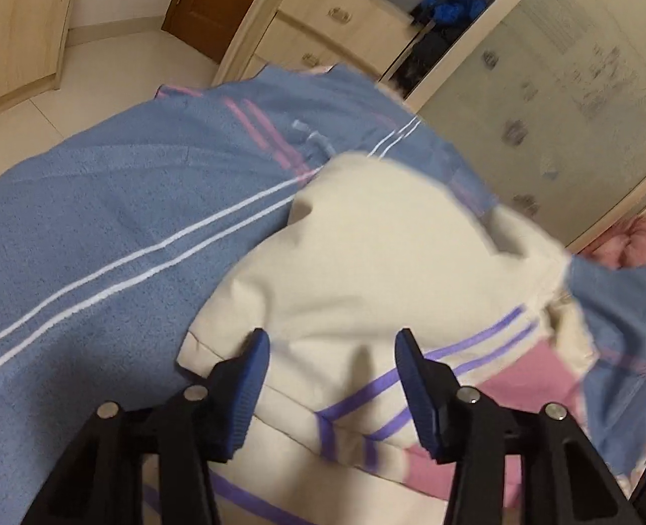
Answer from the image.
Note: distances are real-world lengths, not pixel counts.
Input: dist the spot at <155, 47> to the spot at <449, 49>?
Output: 1.452 meters
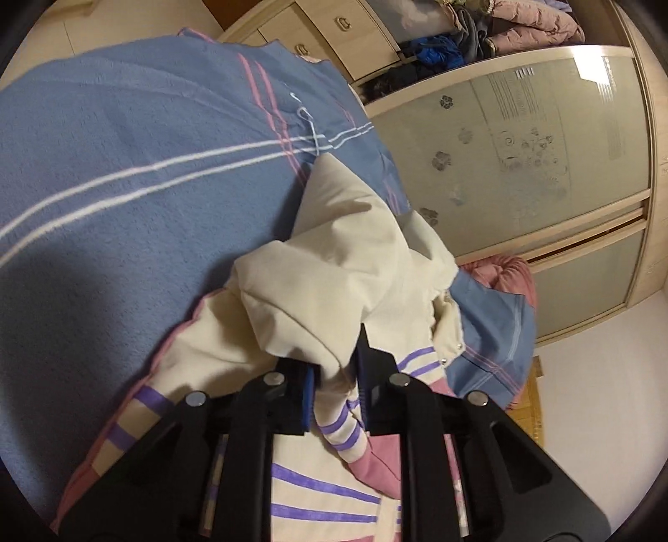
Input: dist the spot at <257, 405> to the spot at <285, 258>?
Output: 0.065 meters
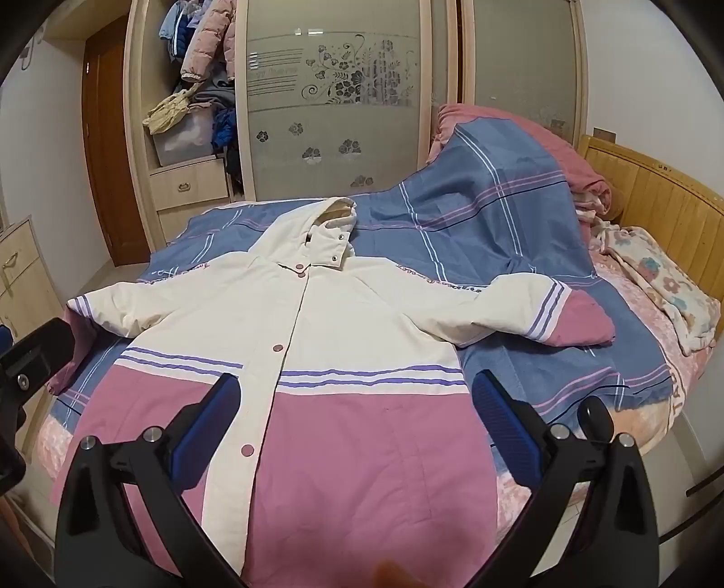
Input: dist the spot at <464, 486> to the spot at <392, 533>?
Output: 0.089 meters
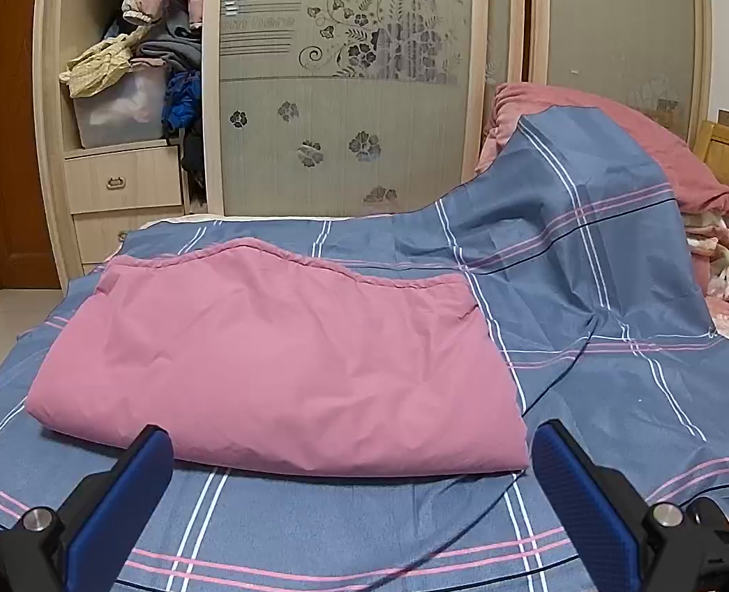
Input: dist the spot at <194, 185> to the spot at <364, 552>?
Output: 1.262 meters
